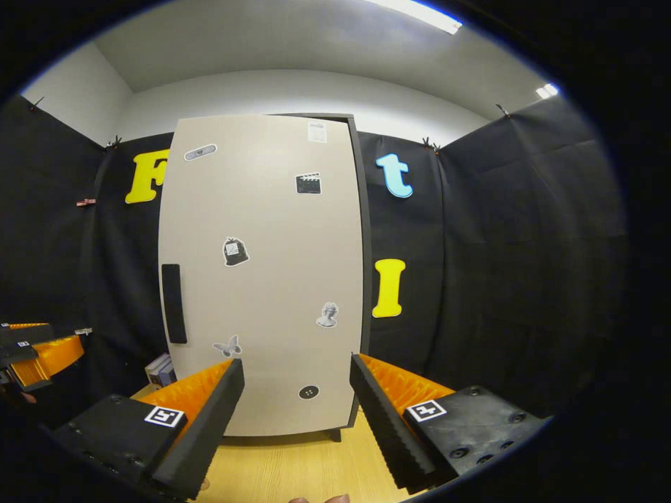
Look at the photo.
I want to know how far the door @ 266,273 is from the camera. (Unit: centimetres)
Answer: The door @ 266,273 sits about 34.8 centimetres away.
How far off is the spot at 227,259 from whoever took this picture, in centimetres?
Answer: 32.7 centimetres, roughly.
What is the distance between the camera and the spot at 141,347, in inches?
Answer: 23.9 inches.
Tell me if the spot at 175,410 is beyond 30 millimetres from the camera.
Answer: Yep.
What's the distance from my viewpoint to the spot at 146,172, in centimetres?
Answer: 64.0 centimetres from the camera.
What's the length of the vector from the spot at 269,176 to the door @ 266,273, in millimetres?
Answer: Straight line: 188 millimetres.
